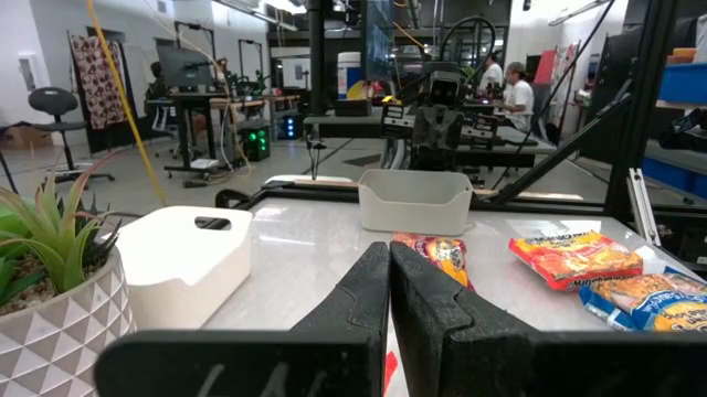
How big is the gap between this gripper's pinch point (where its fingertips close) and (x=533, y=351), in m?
0.07

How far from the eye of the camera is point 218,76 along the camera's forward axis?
4.71 m

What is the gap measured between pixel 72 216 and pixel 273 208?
518mm

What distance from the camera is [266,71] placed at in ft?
18.16

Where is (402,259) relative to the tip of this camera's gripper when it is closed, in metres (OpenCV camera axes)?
(0.002, -0.004, -0.017)

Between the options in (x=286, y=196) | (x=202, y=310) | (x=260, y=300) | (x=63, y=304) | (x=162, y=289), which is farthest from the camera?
(x=286, y=196)

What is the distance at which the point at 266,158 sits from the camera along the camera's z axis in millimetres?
5141

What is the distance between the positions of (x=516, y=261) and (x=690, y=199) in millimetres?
2710

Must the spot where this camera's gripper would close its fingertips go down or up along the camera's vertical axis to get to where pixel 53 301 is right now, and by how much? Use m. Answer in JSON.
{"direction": "down", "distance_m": 0.039}

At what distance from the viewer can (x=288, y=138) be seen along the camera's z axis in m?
5.87

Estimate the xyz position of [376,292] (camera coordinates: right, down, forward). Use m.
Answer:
(0.004, 0.019, 0.074)

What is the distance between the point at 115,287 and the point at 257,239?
0.35 meters

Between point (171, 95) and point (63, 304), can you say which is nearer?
point (63, 304)

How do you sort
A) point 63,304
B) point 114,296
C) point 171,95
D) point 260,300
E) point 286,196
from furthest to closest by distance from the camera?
1. point 171,95
2. point 286,196
3. point 260,300
4. point 114,296
5. point 63,304

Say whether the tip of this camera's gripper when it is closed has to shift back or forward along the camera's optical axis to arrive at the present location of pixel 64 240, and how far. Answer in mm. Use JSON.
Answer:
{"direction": "forward", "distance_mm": 110}

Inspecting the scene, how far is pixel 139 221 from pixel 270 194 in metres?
0.38

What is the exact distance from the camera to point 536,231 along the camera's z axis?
637mm

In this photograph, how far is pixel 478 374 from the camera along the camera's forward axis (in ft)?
0.16

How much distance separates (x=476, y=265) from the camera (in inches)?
20.30

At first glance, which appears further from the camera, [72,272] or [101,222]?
[101,222]

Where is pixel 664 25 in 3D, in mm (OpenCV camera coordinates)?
(509, -291, 584)

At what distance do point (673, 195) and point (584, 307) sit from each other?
10.083 ft

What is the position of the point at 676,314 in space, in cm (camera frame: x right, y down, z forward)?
(31.1, 11.0, 34.3)

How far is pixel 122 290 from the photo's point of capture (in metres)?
0.26

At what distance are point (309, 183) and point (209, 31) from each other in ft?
17.28

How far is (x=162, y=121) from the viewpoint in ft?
17.41

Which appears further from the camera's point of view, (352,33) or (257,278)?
(352,33)
